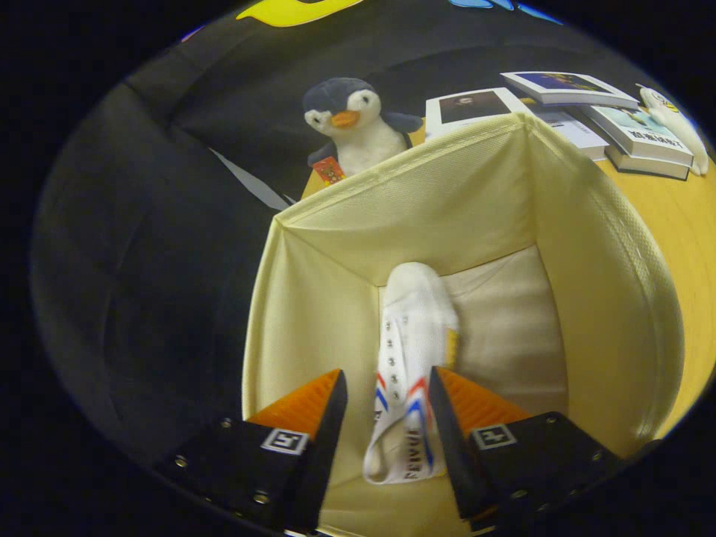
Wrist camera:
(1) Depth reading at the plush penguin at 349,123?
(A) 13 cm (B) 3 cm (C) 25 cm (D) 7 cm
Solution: C
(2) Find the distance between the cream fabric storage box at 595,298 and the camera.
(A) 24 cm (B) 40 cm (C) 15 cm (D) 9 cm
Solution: D
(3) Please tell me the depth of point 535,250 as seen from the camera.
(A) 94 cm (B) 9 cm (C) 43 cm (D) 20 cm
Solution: D
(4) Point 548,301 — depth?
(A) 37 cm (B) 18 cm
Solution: B
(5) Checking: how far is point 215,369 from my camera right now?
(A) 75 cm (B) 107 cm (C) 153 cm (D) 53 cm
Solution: D
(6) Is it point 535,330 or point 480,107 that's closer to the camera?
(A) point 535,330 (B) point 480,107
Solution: A
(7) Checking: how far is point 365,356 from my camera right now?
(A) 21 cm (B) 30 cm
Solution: A
